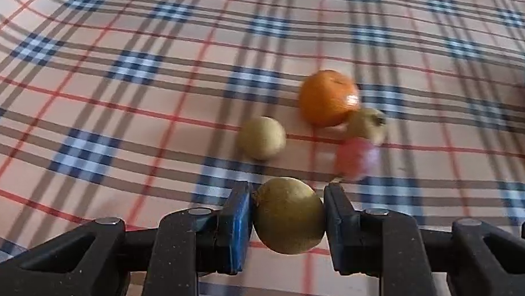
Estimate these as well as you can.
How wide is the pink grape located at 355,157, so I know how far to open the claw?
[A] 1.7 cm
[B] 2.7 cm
B
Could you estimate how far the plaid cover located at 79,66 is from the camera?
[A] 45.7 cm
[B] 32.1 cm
B
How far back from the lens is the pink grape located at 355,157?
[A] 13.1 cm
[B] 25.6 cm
B
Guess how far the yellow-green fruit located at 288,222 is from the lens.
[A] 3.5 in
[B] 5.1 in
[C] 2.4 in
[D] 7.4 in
B
